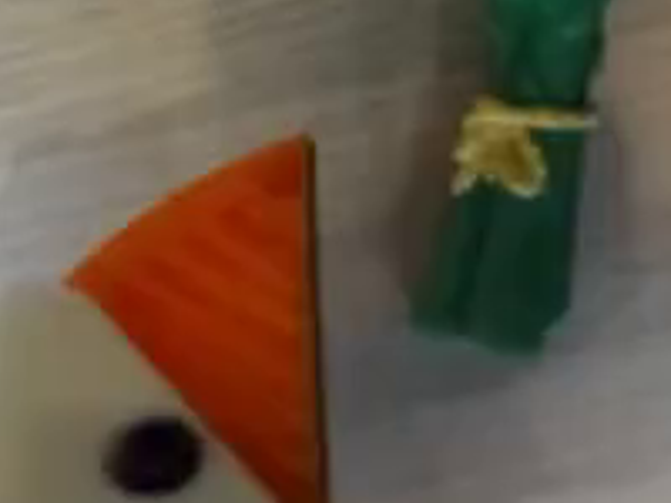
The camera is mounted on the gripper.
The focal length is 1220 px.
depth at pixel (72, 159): 0.227 m
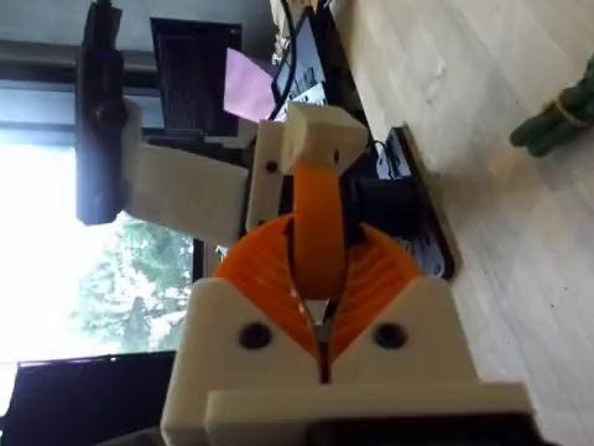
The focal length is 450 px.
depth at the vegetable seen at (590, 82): 0.243 m
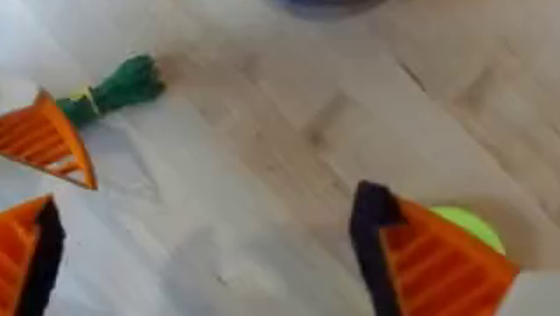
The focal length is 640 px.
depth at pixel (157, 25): 0.518 m
